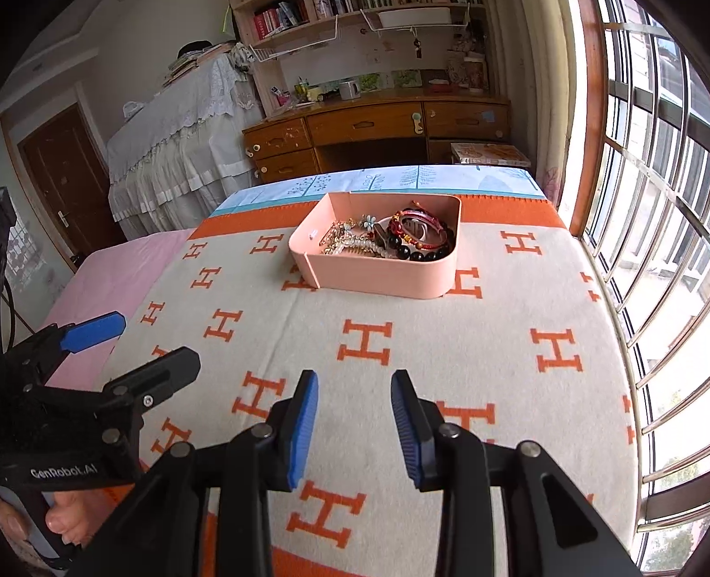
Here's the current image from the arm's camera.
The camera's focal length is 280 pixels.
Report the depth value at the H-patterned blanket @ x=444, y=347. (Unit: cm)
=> 22.2 centimeters
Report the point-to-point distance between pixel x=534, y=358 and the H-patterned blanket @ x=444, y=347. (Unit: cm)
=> 8.2 centimeters
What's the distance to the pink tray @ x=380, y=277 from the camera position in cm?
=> 26.0 centimeters
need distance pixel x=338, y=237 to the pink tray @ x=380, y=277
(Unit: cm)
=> 10.8 centimeters
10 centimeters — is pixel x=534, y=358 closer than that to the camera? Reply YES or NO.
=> NO
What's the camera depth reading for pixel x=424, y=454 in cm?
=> 6.7 centimeters
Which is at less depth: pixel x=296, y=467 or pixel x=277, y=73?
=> pixel x=296, y=467
